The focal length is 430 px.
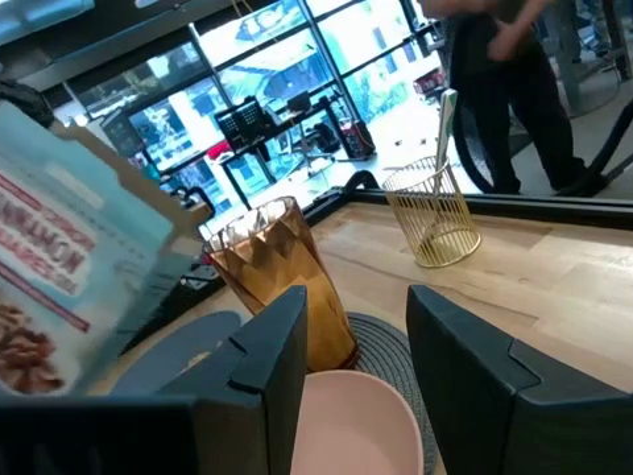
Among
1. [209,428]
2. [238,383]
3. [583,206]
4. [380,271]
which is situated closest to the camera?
[209,428]

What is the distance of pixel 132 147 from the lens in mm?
3672

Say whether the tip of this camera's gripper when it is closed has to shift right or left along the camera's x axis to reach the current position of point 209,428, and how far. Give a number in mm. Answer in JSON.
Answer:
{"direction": "left", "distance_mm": 22}

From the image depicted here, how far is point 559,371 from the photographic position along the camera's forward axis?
6.3 cm

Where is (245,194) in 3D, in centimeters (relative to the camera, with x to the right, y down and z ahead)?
(-61.2, -37.3, 374.4)

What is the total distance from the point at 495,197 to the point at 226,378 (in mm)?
532

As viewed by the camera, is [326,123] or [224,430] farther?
[326,123]

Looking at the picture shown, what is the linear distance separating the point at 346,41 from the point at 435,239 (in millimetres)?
3814

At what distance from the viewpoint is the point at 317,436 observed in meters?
0.32

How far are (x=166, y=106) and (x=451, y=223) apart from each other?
3679 mm

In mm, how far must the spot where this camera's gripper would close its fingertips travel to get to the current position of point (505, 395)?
51

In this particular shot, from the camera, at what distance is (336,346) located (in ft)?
1.23

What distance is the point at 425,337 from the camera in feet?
0.30

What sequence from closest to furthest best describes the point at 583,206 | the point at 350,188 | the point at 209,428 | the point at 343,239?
the point at 209,428 < the point at 583,206 < the point at 343,239 < the point at 350,188

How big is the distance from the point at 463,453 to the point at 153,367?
547 millimetres

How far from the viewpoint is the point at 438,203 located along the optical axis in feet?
1.55

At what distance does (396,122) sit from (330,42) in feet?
3.05

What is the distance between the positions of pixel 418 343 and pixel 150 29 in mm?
4238

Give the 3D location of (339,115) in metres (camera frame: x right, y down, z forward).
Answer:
(0.211, -1.111, 3.900)

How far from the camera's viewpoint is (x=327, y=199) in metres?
0.83

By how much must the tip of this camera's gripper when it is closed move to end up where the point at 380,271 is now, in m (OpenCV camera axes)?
(0.066, 0.023, 0.418)

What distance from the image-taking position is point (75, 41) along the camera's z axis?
11.609 ft

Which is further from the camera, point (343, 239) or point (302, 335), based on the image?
point (343, 239)

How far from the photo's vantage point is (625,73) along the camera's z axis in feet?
9.41

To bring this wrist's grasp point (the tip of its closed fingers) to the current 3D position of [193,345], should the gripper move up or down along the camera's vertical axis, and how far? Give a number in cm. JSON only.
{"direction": "down", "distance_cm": 12.1}

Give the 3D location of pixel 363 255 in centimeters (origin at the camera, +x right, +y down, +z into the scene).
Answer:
(6.5, 2.4, 59.0)

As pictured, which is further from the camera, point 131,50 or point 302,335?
point 131,50
